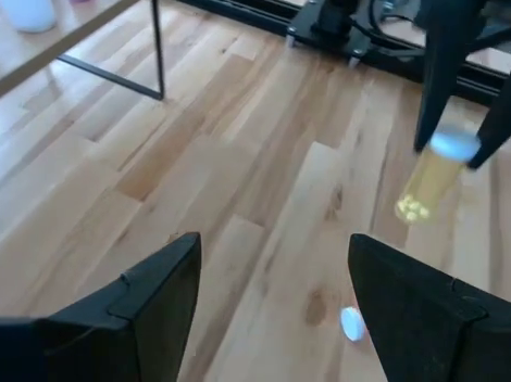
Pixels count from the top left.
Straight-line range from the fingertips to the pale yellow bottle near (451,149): 156 millimetres.
